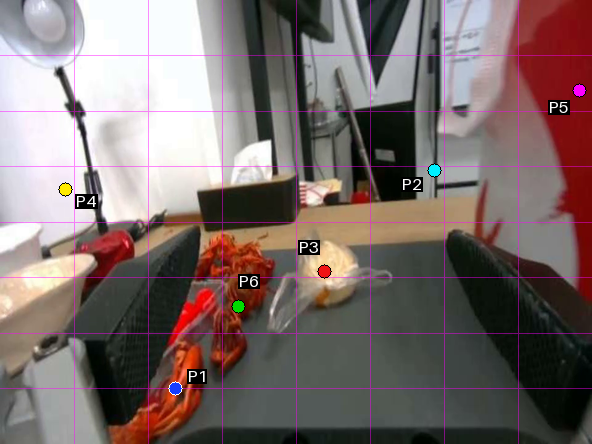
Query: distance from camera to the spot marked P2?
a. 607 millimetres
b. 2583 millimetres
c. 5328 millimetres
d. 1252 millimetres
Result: b
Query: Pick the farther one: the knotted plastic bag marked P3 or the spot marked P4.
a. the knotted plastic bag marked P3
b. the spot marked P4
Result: b
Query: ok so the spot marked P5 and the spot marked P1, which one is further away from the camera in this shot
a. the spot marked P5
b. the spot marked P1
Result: b
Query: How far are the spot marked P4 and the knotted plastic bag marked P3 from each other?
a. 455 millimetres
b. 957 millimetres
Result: b
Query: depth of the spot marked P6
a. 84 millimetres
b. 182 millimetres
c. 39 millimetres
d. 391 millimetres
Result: d
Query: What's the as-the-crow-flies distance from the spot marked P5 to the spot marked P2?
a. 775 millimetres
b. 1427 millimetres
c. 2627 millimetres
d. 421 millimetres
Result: c
